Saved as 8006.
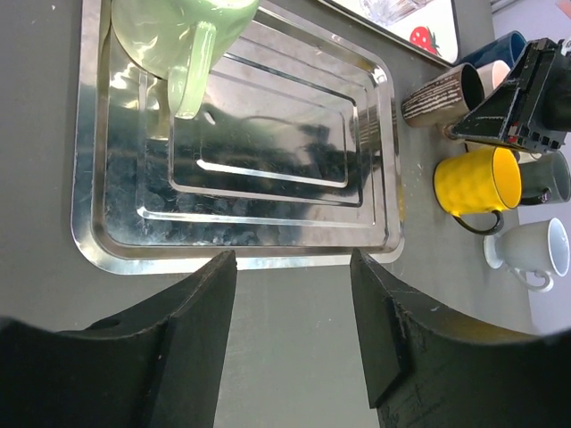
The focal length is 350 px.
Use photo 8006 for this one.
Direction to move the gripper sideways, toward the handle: left.
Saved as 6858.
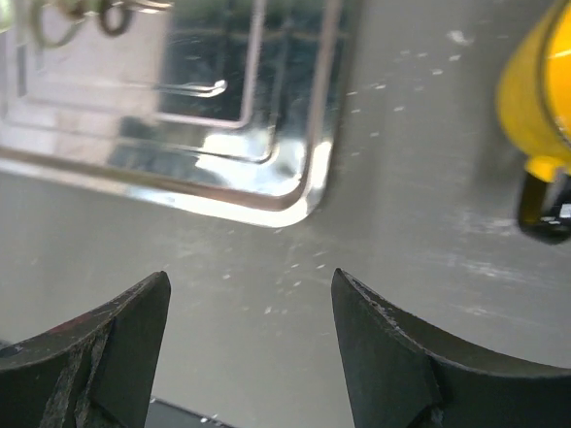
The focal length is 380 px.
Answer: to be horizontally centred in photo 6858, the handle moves left.
